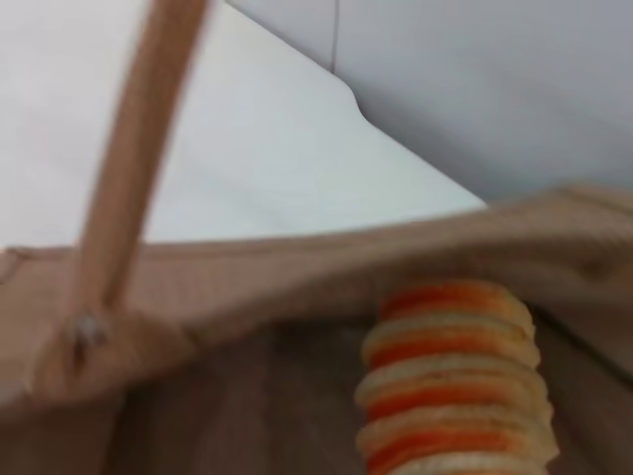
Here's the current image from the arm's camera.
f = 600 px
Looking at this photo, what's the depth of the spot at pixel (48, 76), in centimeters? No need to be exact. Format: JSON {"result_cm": 51}
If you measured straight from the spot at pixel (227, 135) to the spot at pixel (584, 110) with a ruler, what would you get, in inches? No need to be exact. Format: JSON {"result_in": 10}
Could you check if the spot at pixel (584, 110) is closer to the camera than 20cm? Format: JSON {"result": false}
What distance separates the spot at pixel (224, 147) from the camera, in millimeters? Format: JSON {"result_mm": 464}
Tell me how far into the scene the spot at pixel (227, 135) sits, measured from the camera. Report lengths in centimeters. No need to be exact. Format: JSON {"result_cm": 48}
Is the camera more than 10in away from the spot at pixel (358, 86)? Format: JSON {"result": true}
